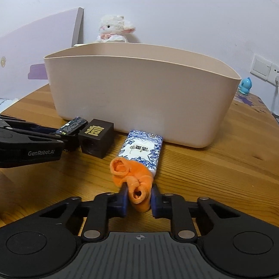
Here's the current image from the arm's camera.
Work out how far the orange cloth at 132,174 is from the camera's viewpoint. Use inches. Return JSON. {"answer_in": 5.7}
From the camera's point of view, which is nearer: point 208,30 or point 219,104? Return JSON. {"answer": "point 219,104"}
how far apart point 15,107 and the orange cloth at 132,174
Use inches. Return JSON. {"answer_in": 14.5}
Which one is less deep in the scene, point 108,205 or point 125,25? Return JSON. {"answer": "point 108,205"}
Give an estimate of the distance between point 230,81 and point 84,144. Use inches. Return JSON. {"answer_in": 7.5}
